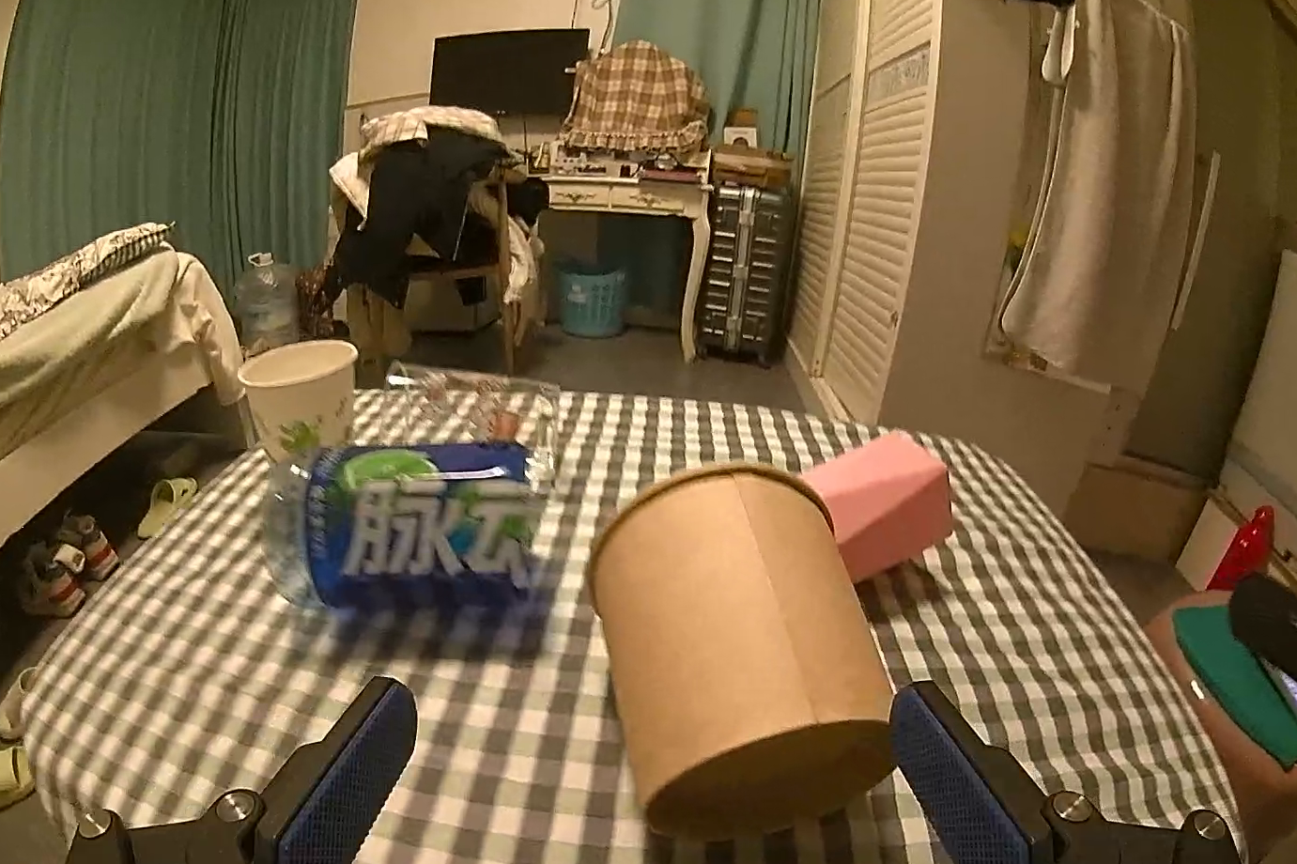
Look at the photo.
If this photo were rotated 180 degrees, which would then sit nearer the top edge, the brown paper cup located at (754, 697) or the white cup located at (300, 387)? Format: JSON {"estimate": "the brown paper cup"}
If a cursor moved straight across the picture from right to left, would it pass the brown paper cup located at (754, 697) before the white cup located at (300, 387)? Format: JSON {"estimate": "yes"}
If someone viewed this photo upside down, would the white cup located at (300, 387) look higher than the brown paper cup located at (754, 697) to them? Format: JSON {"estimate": "no"}
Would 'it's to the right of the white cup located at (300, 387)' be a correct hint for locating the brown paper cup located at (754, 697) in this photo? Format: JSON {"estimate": "yes"}
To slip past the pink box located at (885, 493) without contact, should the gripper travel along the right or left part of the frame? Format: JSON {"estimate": "left"}
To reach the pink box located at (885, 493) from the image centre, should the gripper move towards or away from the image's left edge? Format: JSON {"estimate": "away from"}
